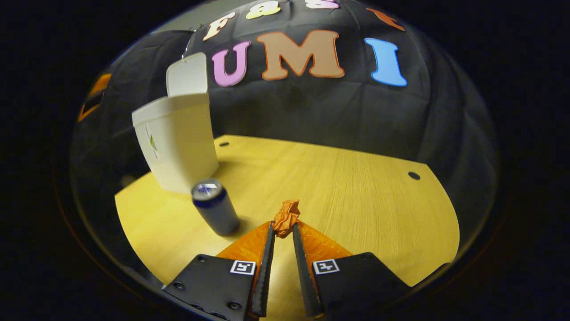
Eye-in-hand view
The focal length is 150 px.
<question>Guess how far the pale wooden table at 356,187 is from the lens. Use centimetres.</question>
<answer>35.0 centimetres</answer>
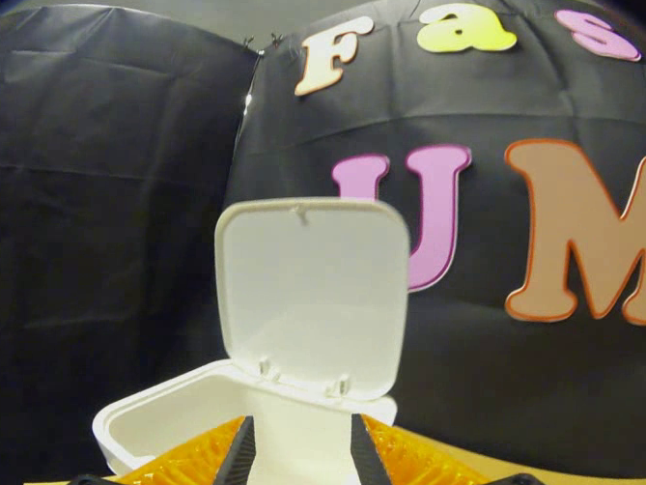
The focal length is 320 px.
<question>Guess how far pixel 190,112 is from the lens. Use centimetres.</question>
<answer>87.5 centimetres</answer>
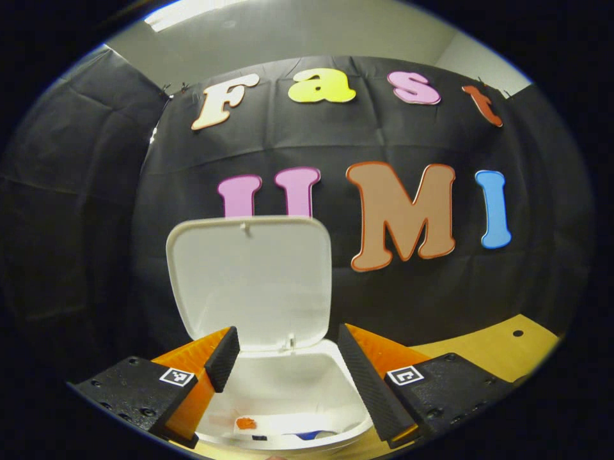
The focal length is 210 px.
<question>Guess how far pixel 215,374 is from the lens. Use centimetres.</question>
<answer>7.6 centimetres</answer>
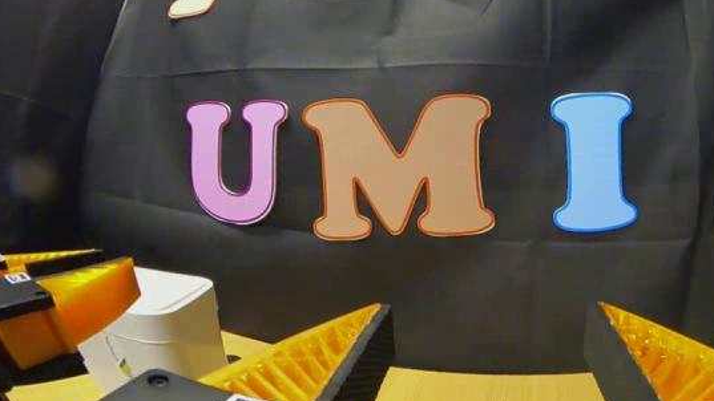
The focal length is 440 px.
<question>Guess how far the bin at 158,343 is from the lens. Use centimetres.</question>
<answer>46.5 centimetres</answer>
